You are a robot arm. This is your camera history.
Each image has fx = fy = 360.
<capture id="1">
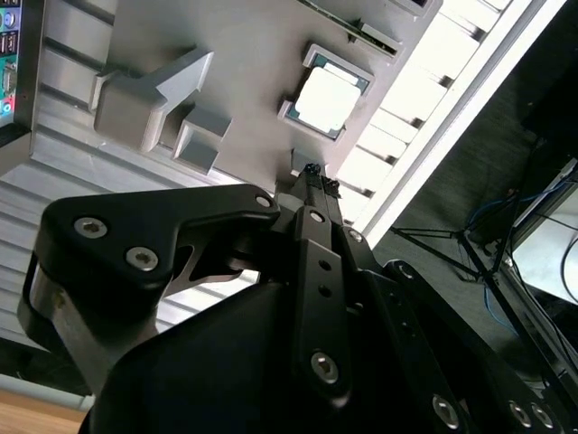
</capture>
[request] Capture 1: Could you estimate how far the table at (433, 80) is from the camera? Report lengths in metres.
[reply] 0.297
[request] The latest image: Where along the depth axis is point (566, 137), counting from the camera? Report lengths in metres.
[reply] 1.002
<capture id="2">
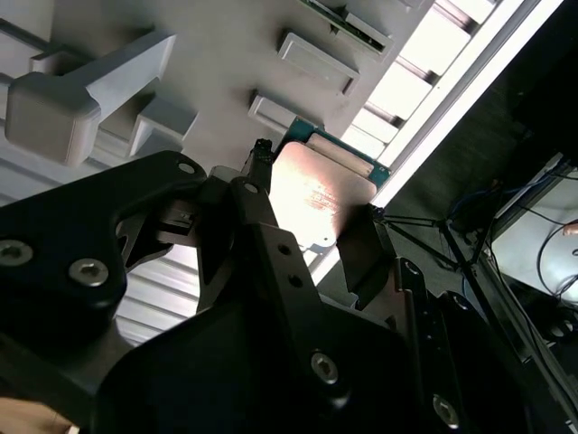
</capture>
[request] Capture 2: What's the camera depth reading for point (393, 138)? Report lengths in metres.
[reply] 0.295
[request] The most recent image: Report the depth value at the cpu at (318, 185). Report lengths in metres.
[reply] 0.143
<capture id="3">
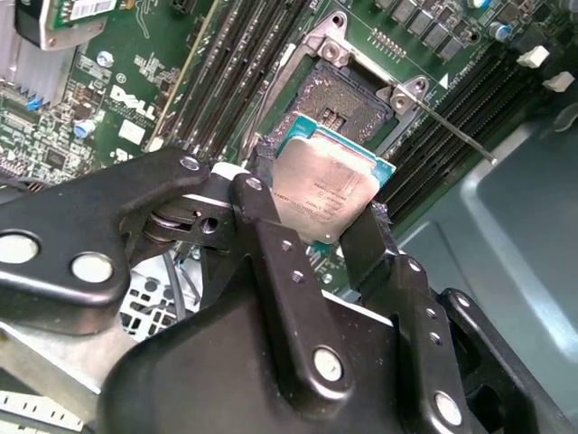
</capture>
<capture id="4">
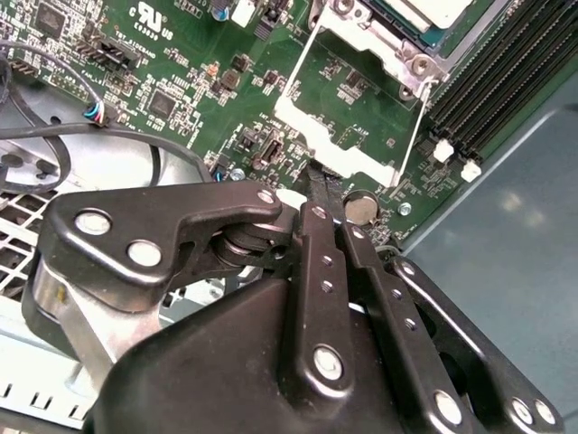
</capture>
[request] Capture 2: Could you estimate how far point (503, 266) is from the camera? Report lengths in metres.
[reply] 1.326
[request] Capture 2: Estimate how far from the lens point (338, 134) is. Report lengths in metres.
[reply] 0.285
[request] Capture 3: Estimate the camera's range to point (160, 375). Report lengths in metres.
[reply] 0.053
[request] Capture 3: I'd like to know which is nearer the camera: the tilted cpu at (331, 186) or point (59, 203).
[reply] point (59, 203)
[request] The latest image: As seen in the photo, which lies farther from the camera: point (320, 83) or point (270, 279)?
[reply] point (320, 83)
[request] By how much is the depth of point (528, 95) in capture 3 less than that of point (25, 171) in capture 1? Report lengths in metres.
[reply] 0.161
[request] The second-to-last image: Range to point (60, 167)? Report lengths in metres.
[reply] 0.231
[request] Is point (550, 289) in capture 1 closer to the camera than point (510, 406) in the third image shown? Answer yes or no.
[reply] No.
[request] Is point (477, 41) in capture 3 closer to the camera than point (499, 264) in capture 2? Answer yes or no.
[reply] Yes.
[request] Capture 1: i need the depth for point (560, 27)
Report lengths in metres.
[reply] 1.002
